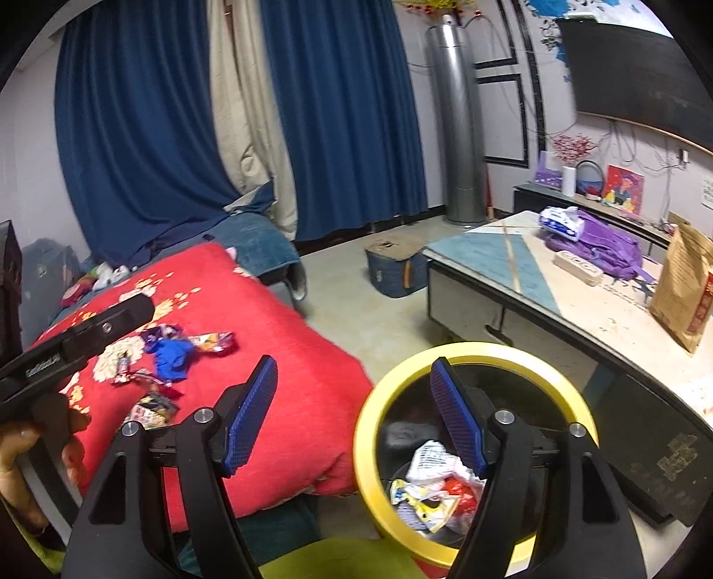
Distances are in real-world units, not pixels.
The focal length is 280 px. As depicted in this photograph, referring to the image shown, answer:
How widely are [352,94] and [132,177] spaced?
1.61 meters

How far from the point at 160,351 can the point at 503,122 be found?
2491 mm

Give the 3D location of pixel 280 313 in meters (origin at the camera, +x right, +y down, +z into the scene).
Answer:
(-0.100, 0.028, 0.363)

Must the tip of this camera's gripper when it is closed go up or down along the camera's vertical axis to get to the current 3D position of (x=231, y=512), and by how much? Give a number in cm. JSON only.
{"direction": "down", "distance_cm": 1.6}

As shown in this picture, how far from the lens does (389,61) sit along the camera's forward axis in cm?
152.1

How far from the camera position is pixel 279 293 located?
1095mm

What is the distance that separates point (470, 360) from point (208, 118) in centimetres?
183.5

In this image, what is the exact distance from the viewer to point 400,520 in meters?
0.16

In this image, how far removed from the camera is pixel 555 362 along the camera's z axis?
501mm

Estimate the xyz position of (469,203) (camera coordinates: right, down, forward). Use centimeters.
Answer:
(97.2, -75.0, 207.6)

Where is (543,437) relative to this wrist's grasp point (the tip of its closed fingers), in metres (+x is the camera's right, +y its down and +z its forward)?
(0.061, 0.011, -0.065)

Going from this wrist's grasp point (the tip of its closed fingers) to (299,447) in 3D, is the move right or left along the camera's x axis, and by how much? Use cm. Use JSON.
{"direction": "left", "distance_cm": 4.8}

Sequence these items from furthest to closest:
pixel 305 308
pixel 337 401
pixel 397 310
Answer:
1. pixel 305 308
2. pixel 397 310
3. pixel 337 401

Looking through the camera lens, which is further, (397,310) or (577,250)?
(397,310)

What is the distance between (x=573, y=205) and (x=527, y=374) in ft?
4.99

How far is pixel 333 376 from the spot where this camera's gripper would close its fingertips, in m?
0.14

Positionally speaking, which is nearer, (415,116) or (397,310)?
(397,310)

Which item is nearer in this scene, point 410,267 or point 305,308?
point 410,267

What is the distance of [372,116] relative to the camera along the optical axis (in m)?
1.75

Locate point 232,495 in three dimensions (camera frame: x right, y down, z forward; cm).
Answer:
(-10.3, 17.1, 16.7)

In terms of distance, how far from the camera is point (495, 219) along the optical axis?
7.236ft

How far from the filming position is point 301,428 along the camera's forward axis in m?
0.21

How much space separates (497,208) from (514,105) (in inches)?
38.46

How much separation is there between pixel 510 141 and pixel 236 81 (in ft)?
6.84

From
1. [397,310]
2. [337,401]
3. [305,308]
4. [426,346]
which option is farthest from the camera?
[305,308]

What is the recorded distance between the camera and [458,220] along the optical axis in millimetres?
2186

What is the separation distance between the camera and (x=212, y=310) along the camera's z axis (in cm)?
38.5
